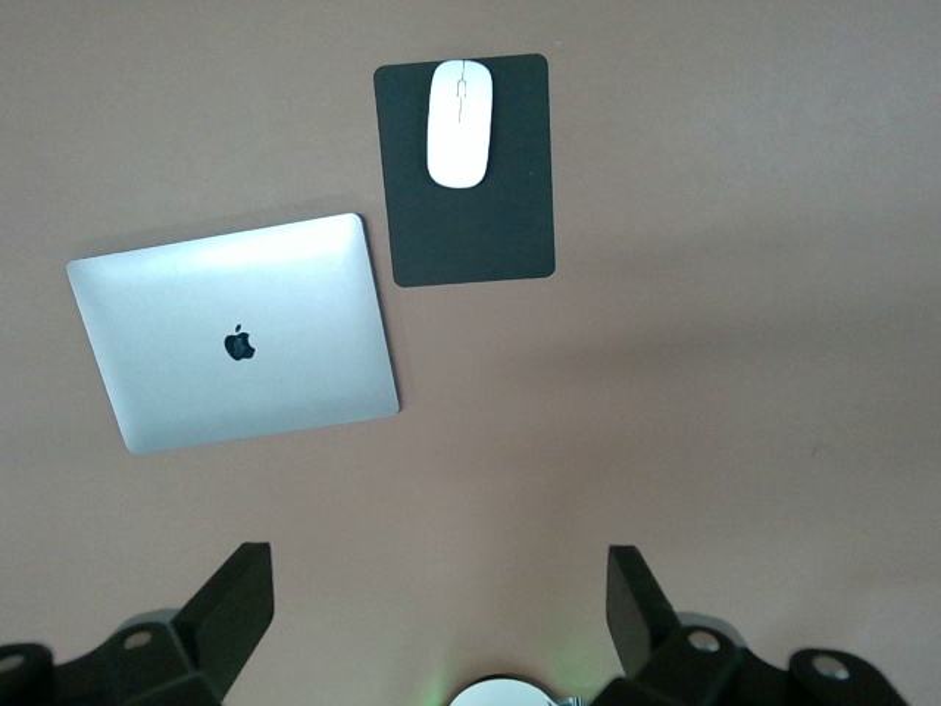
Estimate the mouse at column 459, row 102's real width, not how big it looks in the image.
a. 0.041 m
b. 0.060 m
b
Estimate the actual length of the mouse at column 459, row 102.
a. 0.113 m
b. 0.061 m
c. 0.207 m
a
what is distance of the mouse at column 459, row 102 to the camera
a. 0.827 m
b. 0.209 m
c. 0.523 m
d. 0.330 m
c
